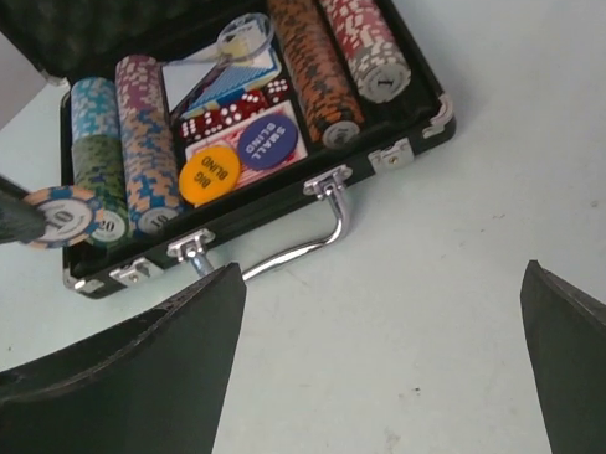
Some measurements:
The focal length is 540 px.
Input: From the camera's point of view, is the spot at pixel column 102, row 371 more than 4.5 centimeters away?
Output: Yes
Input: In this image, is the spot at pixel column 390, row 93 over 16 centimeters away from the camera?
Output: Yes
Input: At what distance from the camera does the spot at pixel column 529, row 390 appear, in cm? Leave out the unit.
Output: 28.2
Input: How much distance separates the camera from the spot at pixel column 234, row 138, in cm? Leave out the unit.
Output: 41.9
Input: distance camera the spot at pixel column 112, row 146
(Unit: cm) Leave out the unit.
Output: 44.7
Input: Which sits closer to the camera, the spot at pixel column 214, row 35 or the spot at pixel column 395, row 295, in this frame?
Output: spot at pixel column 395, row 295
